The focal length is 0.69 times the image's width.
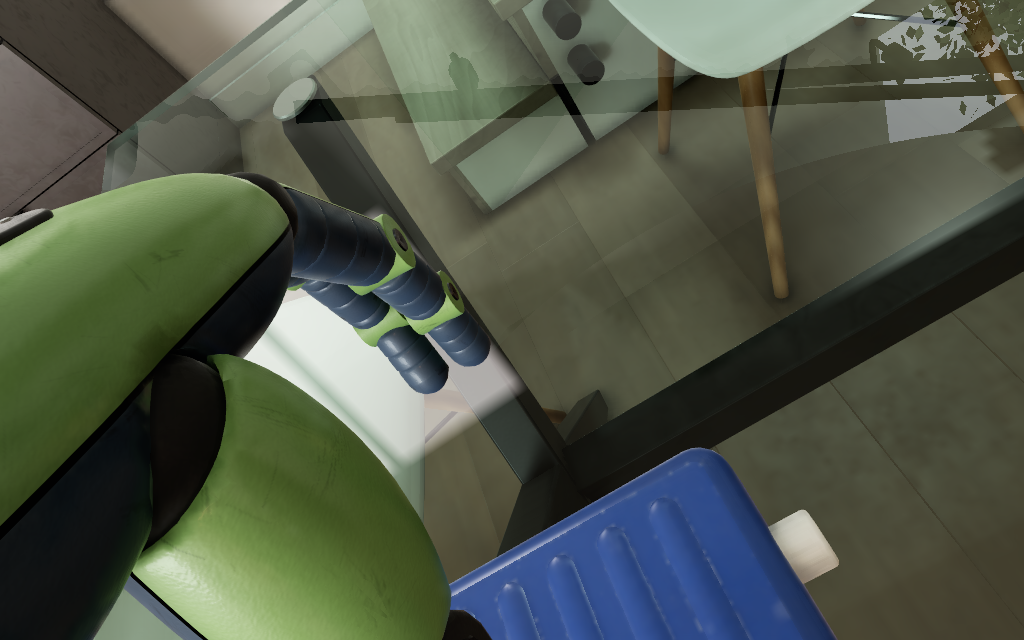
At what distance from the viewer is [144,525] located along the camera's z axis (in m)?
0.068

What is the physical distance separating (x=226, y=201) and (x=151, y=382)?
39 millimetres

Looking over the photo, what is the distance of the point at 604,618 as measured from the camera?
24.4cm

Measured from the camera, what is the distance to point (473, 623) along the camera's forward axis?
0.109 meters

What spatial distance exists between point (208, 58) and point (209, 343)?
8.098ft

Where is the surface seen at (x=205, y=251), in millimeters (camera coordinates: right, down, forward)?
(-39, -9, 91)

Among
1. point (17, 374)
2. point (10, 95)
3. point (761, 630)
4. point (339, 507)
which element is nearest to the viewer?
point (17, 374)

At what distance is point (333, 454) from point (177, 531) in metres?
0.018

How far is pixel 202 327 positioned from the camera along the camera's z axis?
0.279 feet

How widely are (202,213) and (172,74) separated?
2418mm

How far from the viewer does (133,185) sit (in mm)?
102

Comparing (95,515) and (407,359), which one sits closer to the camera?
(95,515)

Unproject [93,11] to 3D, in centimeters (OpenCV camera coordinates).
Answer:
(-114.3, -84.3, 194.9)

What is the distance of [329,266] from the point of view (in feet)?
0.485

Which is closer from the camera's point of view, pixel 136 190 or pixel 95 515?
pixel 95 515

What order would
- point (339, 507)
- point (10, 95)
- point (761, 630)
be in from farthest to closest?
point (10, 95) > point (761, 630) > point (339, 507)

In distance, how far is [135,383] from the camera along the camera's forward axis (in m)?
0.070

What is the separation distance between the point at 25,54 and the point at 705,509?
184.0 centimetres

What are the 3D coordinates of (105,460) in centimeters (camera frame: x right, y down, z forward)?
(-3.6, 1.3, 6.4)

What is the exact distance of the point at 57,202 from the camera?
178.3 cm

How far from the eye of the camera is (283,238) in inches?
4.40

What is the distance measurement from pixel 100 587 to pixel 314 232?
84 millimetres
